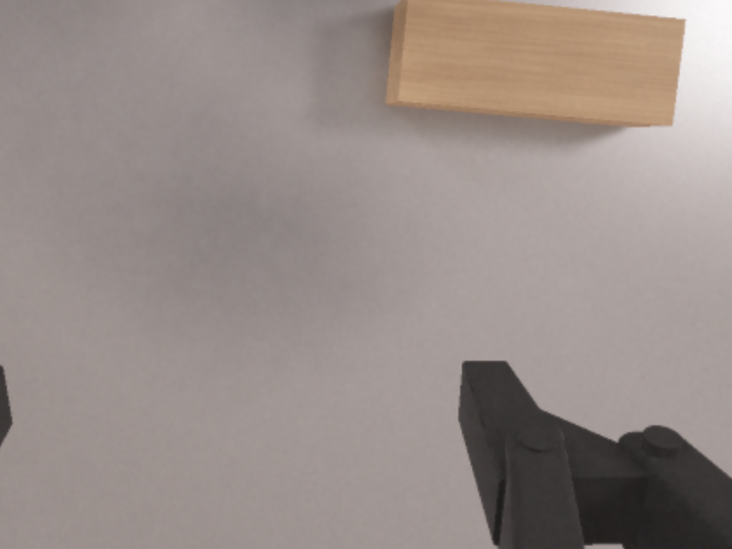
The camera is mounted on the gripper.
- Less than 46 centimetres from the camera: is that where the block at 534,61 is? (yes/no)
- Yes.
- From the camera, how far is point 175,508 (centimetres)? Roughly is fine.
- The depth is 25 centimetres.
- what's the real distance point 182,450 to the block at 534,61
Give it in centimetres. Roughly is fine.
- Around 14 centimetres, point to point.
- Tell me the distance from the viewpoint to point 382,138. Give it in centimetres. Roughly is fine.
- That's 24 centimetres.
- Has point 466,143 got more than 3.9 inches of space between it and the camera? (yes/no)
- Yes.
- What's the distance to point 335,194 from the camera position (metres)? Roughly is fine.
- It's 0.24 metres away.
